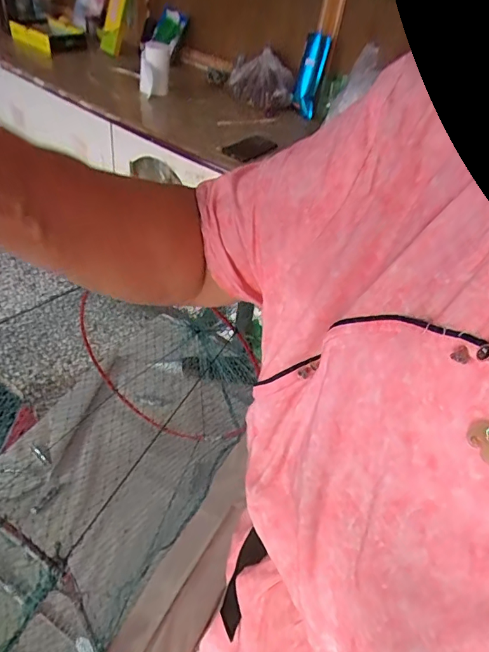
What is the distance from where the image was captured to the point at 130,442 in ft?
2.017

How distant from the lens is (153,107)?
1424 mm

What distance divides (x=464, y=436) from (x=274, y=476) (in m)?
0.135

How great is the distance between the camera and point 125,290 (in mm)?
271

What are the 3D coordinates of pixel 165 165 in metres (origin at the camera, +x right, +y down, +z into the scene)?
(-0.233, -0.473, 1.329)

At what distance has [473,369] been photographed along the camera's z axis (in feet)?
0.664

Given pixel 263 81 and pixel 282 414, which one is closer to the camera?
pixel 282 414

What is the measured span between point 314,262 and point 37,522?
16.33 inches

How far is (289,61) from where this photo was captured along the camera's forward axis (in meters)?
1.371

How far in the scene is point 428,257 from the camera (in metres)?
0.220

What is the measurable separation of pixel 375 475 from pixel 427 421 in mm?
42

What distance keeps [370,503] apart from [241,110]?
140.8 cm

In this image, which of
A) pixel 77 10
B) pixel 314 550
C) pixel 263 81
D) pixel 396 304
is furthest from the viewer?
pixel 77 10

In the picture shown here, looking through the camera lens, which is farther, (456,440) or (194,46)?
(194,46)

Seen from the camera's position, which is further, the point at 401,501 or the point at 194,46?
the point at 194,46

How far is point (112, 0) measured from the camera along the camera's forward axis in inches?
60.34

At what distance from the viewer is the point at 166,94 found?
148.4cm

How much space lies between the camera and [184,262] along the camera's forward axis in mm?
293

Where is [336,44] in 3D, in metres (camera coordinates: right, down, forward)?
(0.269, -0.825, 1.320)

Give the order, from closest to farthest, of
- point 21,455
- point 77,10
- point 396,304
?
point 396,304, point 21,455, point 77,10

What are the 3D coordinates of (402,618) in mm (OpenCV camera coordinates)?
(75, 138, 213)

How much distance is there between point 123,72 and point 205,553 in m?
1.834
